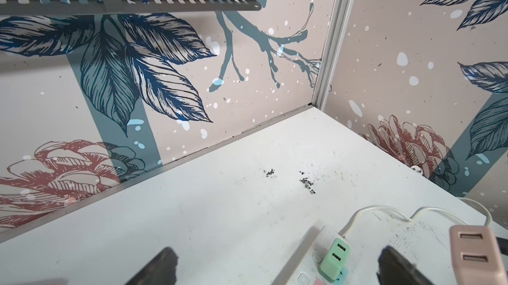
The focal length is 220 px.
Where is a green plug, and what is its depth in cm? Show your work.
Position in the image: (336, 257)
Edge pixels: (325, 276), (345, 243)
Size in pixels = sqrt((345 - 325)^2 + (276 - 243)^2) = 39 px
True size ≈ 5.4 cm
Depth = focal length * true size / size in pixels = 220 * 5.4 / 39 = 30.5 cm
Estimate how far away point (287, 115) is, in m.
0.75
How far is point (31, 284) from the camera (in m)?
0.31
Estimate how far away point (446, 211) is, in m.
0.49
